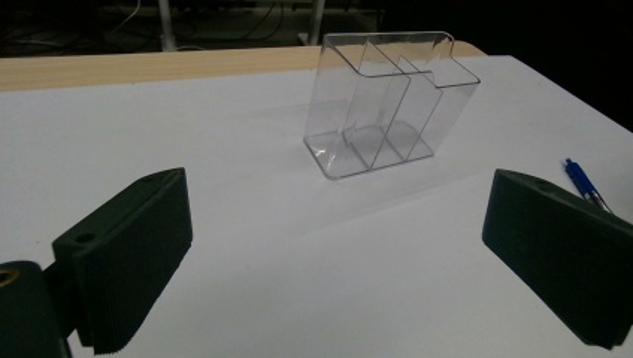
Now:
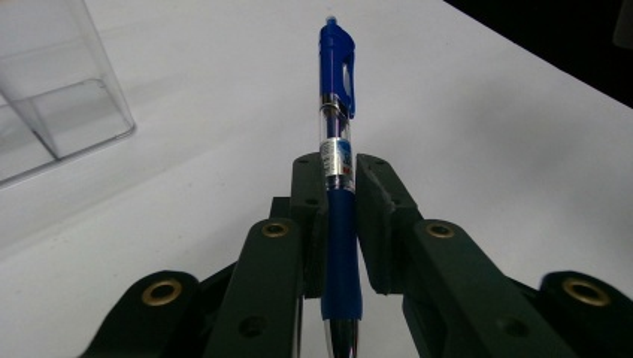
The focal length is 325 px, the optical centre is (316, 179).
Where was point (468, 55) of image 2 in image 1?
[618, 149]
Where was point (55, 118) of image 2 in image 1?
[423, 139]
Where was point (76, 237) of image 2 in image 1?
[428, 201]
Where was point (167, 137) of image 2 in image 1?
[451, 161]
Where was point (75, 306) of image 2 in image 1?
[441, 233]
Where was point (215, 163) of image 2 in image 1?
[481, 181]
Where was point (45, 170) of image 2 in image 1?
[398, 165]
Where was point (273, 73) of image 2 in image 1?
[495, 137]
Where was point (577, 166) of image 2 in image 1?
out of view
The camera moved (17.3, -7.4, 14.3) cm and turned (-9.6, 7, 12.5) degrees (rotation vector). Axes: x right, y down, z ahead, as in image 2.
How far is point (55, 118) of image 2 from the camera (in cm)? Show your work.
In image 1: (423, 139)
Lens distortion: small
Without the rotation = (423, 139) rotated by (9.6, -7, -12.5) degrees = (367, 66)
Shift in x = 367 - 55 = 312 px
Pixels from centre = 367 - 316 = 51 px
Depth = (focal length × move right - pixels from centre × move ahead) / shift = (325 × 17.3 - 51 × 14.3) / 312 = (5622.5 - 729.3) / 312 = 4893.2 / 312 = 15.7 cm
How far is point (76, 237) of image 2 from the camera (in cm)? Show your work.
In image 1: (428, 201)
Lens distortion: small
Without the rotation = (428, 201) rotated by (9.6, -7, -12.5) degrees = (382, 127)
Shift in x = 382 - 76 = 306 px
Pixels from centre = 382 - 316 = 66 px
Depth = (focal length × move right - pixels from centre × move ahead) / shift = (325 × 17.3 - 66 × 14.3) / 306 = (5622.5 - 943.8) / 306 = 4678.7 / 306 = 15.3 cm
